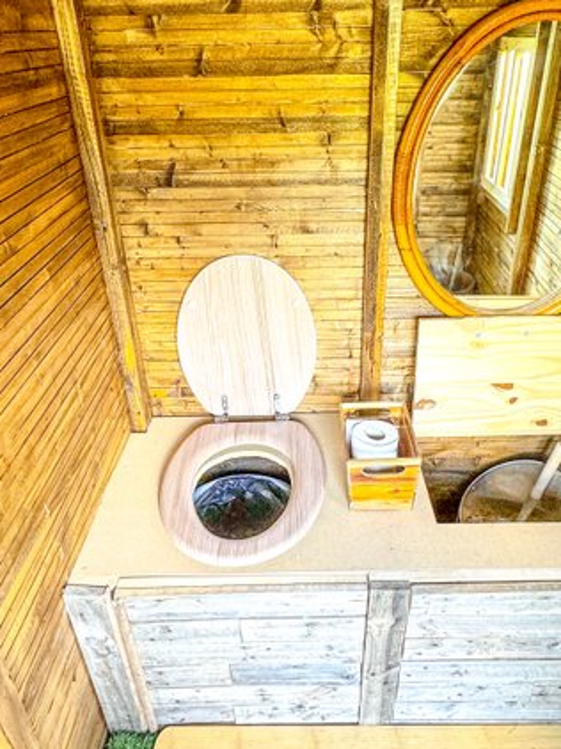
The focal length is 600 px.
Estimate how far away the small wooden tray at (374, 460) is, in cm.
185.0
